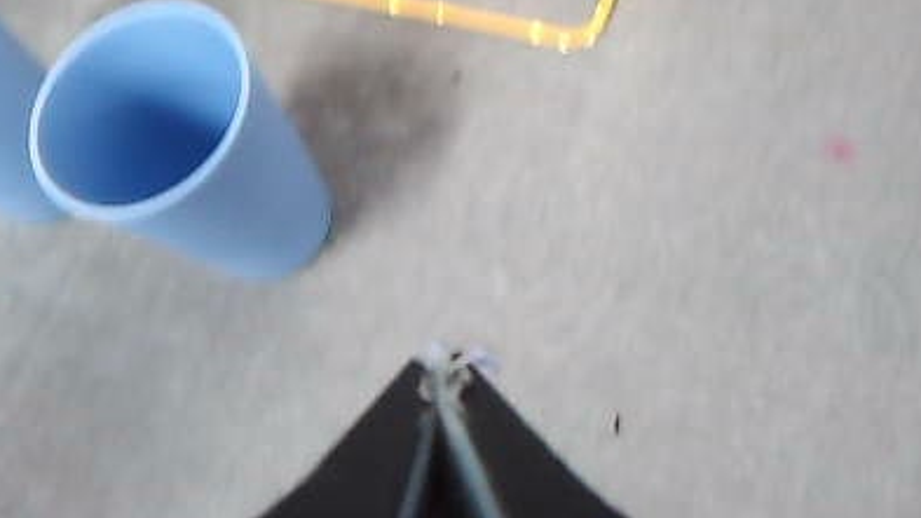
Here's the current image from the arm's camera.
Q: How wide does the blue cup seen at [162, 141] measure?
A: Close to 7.6 cm.
